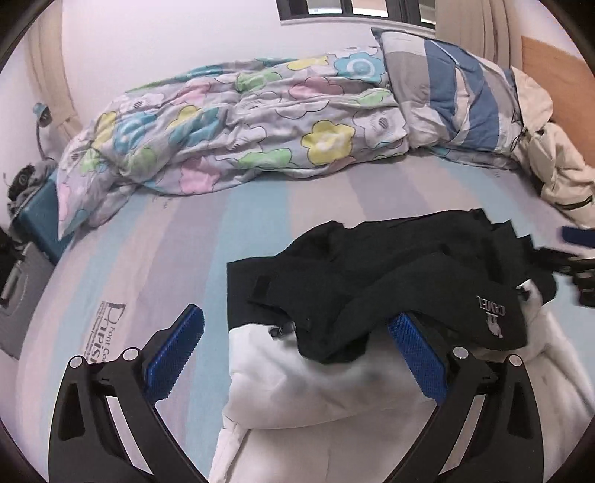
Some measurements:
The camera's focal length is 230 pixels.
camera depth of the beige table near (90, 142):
No beige table visible
Distance (the striped sheet near (179, 238), the spot at (325, 374)):
41 centimeters
lens-to-flowered quilt near (231, 123) distance:
49 centimeters
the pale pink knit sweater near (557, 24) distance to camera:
No pale pink knit sweater visible
